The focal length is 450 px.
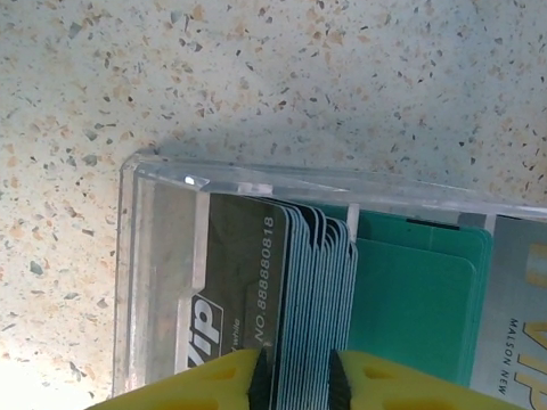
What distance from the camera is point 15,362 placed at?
0.133m

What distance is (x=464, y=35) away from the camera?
0.516ft

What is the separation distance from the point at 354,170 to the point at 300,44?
0.045 meters

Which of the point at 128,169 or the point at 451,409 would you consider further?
the point at 128,169

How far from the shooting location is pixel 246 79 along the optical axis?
0.139m

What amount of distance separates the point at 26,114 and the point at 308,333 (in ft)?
0.320

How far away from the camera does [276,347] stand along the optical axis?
8.4 centimetres

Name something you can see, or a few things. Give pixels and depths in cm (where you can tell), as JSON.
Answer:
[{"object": "credit cards", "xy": [308, 305], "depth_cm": 8.5}, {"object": "clear box", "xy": [160, 271]}]

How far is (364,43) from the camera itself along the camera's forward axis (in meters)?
0.148

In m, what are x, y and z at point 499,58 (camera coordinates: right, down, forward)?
(0.085, -0.055, 0.163)

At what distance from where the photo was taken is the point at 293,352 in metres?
0.085

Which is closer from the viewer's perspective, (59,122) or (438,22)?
(59,122)

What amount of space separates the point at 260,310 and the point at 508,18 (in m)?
0.148

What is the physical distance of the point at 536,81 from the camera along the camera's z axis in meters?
0.169

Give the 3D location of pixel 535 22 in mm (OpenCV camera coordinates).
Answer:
(100, -70, 165)

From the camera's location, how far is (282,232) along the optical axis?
81mm

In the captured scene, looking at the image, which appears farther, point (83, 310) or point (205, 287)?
point (83, 310)
